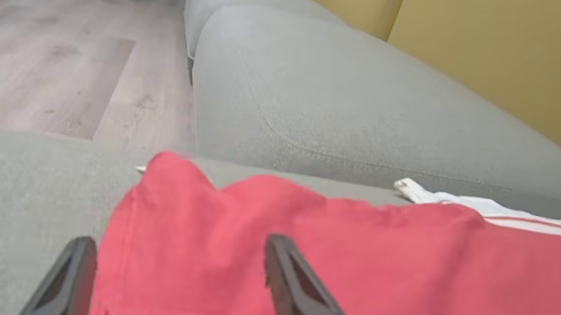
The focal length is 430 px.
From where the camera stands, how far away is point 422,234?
284mm

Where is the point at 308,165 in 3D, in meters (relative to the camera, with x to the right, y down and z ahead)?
(0.031, 0.011, 0.544)

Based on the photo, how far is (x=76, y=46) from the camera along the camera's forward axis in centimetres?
178.3

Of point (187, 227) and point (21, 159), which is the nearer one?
point (187, 227)

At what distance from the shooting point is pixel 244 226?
0.227 m

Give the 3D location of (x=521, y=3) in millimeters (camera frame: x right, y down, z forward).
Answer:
(492, -315, 1073)

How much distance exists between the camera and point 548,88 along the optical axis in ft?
3.096

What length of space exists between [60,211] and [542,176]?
629 millimetres

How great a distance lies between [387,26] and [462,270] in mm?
1487

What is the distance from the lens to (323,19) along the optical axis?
1495 millimetres

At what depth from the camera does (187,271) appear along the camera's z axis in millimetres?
188

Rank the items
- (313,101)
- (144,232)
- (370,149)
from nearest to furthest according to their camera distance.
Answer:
1. (144,232)
2. (370,149)
3. (313,101)

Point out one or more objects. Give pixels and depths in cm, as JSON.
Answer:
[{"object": "yellow backrest", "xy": [540, 54], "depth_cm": 98.5}]

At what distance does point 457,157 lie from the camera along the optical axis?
61.5cm

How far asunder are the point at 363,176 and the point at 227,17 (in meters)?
0.846

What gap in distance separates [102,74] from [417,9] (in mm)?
1049

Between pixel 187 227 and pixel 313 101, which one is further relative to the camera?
pixel 313 101

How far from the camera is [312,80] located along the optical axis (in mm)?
724
